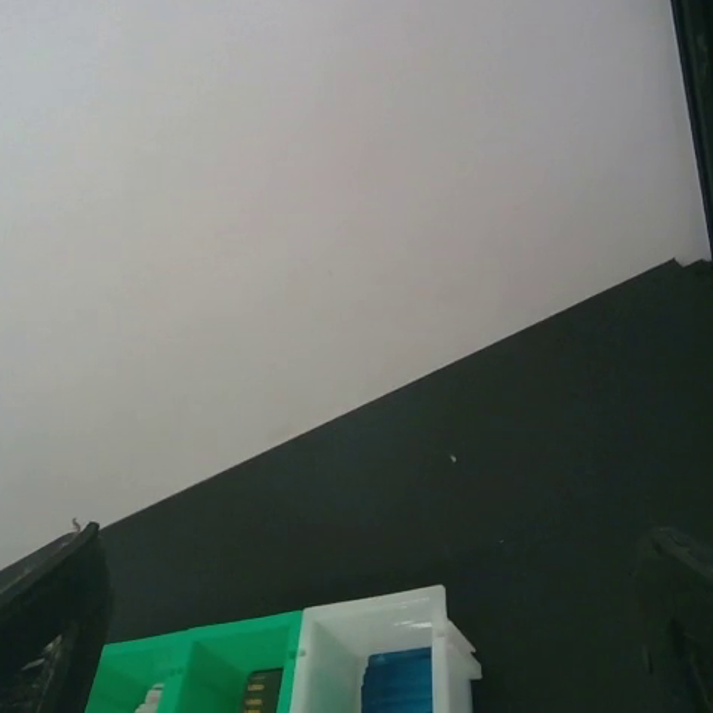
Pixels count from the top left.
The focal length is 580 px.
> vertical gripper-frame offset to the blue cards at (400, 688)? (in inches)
down 13.9
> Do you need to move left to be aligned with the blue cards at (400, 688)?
nope
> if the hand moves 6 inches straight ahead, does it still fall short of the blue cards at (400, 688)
yep
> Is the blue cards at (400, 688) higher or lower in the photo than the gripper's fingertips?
lower
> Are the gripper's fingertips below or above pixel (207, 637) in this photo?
above
